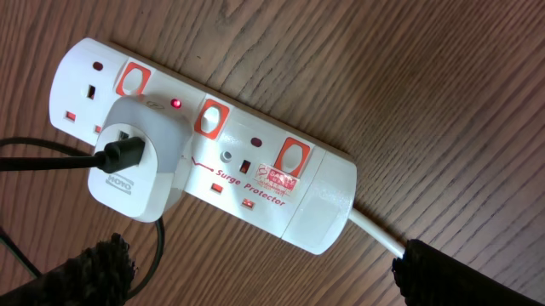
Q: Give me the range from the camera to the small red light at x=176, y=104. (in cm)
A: 17 cm.
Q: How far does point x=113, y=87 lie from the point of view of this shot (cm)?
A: 17 cm.
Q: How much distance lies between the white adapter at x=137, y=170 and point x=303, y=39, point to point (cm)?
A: 12 cm.
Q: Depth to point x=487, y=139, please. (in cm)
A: 17 cm.
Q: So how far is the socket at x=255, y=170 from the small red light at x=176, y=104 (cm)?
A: 6 cm.
